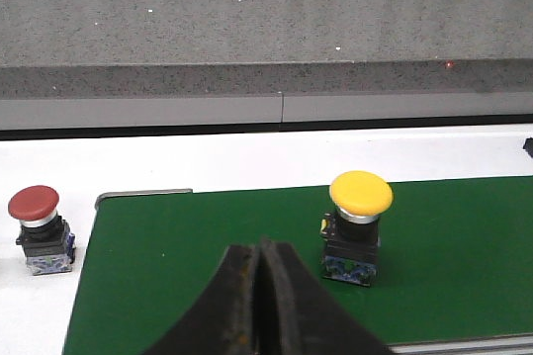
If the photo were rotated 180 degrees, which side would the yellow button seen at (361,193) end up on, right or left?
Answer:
Left
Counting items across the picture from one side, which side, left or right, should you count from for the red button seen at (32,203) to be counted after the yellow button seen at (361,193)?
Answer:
Right
